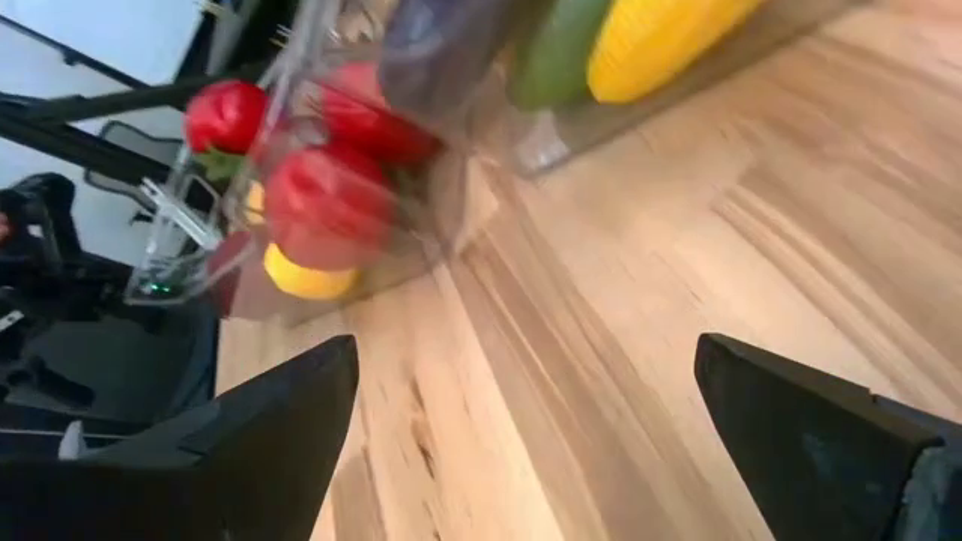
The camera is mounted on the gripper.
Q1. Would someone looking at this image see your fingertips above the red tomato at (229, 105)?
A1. No.

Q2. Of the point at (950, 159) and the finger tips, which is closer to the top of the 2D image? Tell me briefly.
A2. The point at (950, 159) is nearer the top of the 2D image than the finger tips.

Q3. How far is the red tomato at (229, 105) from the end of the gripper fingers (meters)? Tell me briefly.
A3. The fingertips are 0.322 meters from the red tomato at (229, 105).

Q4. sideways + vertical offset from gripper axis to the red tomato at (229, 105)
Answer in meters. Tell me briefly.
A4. Move 0.190 meters left and 0.047 meters up.

